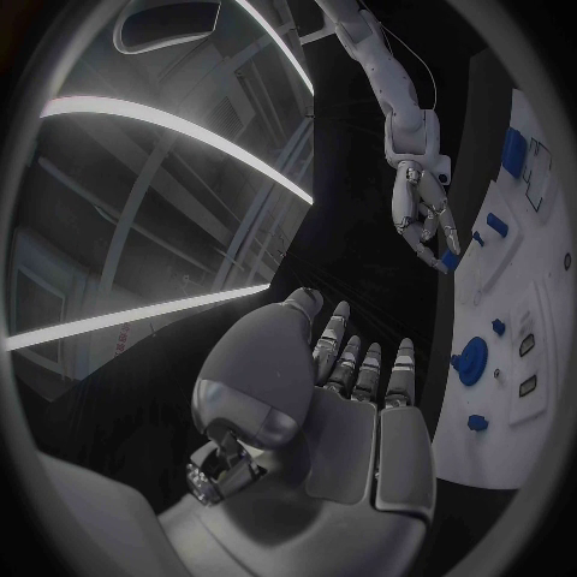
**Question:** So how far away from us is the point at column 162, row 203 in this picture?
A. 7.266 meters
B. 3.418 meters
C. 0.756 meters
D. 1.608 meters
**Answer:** D. 1.608 meters

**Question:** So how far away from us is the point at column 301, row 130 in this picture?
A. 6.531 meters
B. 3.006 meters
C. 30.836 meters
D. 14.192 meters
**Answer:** B. 3.006 meters

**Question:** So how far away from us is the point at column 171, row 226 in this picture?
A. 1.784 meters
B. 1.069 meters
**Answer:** A. 1.784 meters

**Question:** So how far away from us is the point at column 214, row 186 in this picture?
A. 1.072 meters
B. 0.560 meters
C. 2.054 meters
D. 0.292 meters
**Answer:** C. 2.054 meters

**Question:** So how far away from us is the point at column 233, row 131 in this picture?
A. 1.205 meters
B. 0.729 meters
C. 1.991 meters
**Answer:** C. 1.991 meters

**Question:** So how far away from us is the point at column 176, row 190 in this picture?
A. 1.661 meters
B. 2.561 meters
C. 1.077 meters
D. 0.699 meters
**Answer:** A. 1.661 meters

